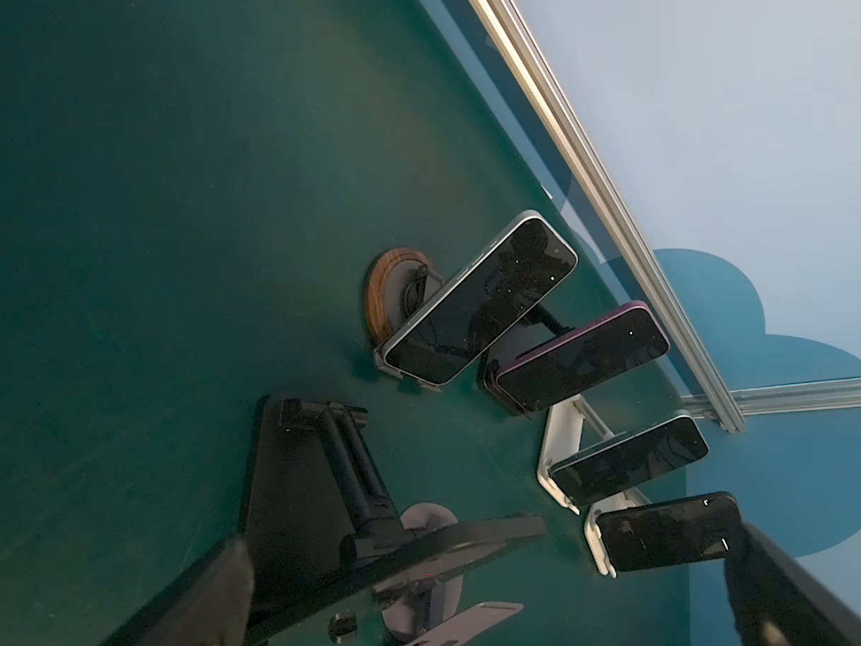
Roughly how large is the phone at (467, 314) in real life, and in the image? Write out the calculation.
Physical size: about 14.5 cm
Edge pixels: (404, 374), (556, 232)
Size in pixels = sqrt((556 - 404)^2 + (374 - 232)^2) = 208 px
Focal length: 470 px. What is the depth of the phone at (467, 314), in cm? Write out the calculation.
Depth = focal length * physical size / size in pixels = 470 * 14.5 / 208 = 32.8 cm
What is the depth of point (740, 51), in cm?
45.6
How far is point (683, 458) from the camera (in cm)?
43.8
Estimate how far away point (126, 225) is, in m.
0.231
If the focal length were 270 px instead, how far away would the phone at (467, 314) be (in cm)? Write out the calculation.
Depth = focal length * physical size / size in pixels = 270 * 14.5 / 208 = 18.8 cm
